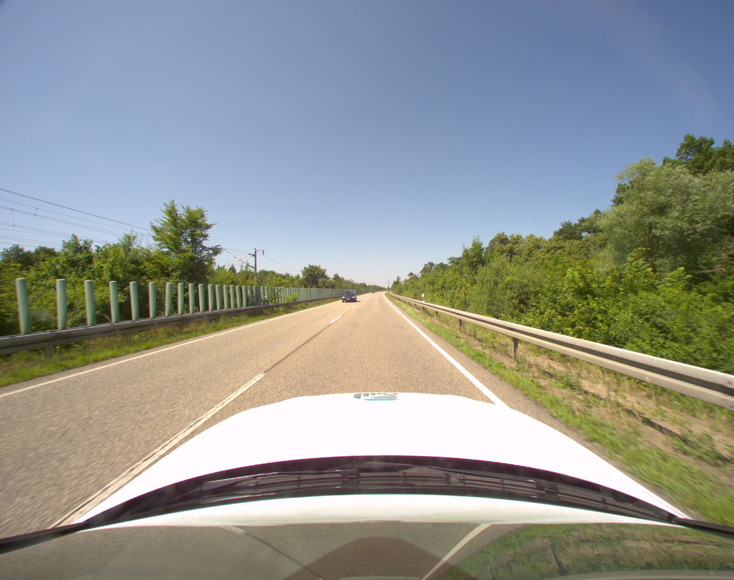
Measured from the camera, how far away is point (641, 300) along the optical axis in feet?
19.7

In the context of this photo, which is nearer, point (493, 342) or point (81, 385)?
point (81, 385)

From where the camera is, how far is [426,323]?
12.0m

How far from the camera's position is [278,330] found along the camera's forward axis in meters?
10.9

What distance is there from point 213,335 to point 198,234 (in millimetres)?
8268

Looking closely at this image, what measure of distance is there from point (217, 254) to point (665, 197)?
934 inches

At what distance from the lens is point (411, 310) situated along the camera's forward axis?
18.2m

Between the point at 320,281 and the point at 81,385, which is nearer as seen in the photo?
the point at 81,385

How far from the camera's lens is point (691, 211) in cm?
1204

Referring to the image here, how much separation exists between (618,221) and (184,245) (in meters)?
23.4

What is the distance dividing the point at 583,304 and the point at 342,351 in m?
7.56

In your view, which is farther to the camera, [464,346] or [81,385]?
[464,346]

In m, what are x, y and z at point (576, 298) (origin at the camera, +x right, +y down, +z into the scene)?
(7.00, 0.35, 9.41)

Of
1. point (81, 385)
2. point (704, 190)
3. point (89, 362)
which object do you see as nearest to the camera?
point (81, 385)

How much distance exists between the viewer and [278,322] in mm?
14026

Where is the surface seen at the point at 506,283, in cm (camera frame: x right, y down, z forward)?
(645, -26, 1322)

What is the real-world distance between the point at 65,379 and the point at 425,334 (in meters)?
8.58

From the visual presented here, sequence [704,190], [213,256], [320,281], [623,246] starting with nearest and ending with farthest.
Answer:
[704,190], [623,246], [213,256], [320,281]

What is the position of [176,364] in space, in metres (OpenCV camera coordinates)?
(-4.30, 1.65, 6.04)

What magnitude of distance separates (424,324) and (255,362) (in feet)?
25.0

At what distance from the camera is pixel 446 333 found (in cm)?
928

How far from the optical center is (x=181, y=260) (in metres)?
15.0

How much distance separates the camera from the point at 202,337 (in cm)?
967
